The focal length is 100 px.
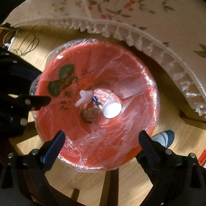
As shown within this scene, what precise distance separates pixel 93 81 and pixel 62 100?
15.5 centimetres

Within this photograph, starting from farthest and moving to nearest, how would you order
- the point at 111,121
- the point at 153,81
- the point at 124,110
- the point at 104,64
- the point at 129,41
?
the point at 111,121, the point at 124,110, the point at 104,64, the point at 153,81, the point at 129,41

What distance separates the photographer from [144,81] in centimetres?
18.5

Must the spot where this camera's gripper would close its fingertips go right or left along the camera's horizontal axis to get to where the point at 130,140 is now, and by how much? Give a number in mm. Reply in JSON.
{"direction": "right", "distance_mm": 67}

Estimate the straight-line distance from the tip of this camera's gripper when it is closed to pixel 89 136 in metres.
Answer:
0.181

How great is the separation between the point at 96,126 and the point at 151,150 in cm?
35.3

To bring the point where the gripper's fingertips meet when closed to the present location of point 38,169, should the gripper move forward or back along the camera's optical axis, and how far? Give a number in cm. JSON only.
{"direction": "back", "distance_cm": 8.2}

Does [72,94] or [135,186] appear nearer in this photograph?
[72,94]

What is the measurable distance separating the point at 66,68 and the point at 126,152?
25.8 cm

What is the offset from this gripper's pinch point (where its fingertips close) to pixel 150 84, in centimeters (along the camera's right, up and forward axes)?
(9.8, 7.7, 4.9)

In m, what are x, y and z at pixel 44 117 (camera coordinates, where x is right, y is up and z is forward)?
(-0.158, -0.039, 0.228)

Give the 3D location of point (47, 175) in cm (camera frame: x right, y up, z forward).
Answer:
(-44.6, -58.9, 53.5)

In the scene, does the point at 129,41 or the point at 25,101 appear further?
the point at 129,41

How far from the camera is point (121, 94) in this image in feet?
1.224

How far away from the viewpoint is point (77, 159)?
0.701 ft

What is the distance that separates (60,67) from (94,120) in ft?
0.929

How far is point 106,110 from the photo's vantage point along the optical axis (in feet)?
1.466

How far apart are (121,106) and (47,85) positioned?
0.986 ft

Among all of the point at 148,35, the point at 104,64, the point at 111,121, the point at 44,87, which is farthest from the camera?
the point at 111,121

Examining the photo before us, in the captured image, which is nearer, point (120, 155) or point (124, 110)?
point (120, 155)

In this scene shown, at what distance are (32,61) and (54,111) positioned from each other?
56.2 cm

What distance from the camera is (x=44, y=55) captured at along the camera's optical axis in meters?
0.521

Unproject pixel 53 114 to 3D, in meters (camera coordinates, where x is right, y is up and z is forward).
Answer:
(-0.147, -0.032, 0.265)

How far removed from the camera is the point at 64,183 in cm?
51.9

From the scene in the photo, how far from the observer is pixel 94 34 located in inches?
7.29

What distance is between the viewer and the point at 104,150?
9.42 inches

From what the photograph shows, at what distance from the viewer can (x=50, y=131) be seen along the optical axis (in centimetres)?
23.2
